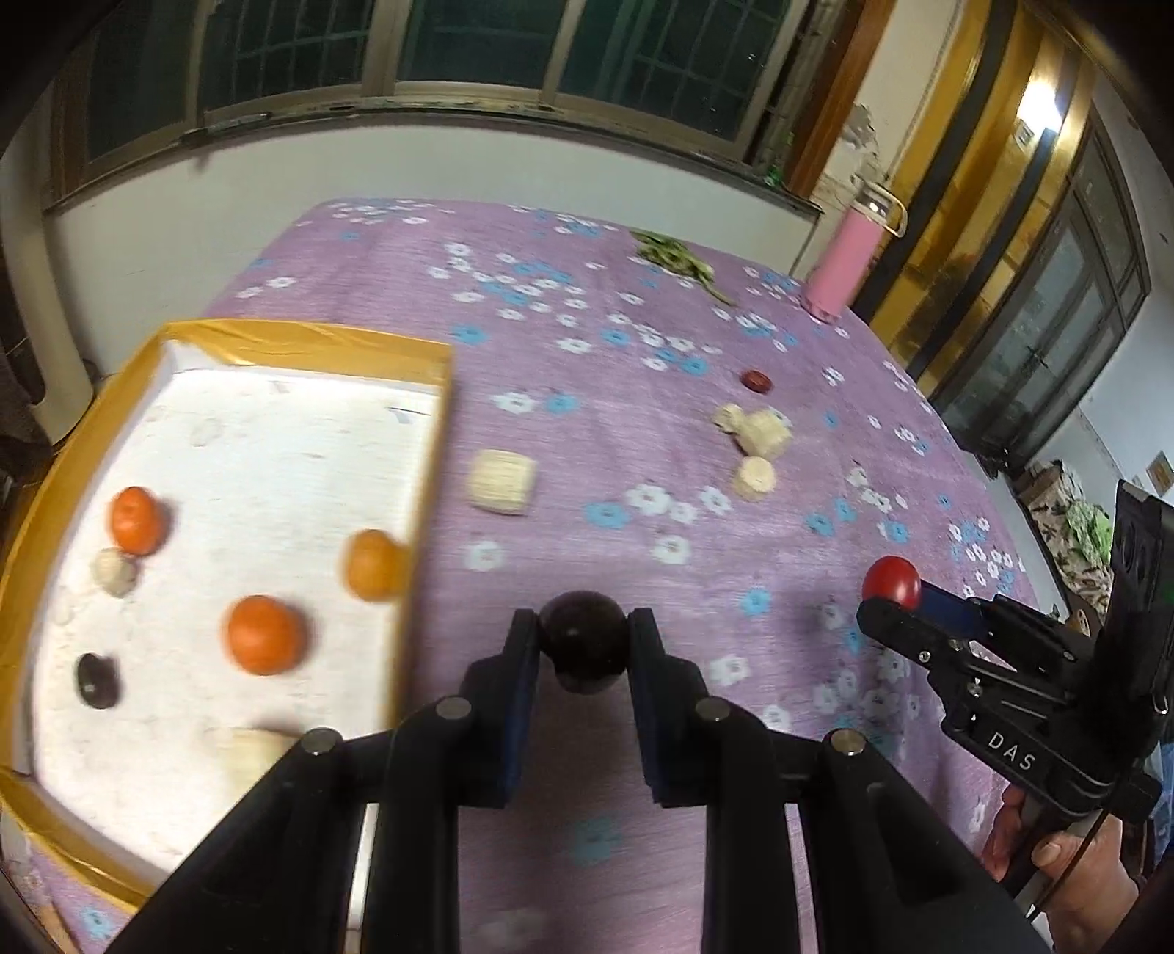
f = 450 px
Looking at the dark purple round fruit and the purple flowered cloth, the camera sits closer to the dark purple round fruit.
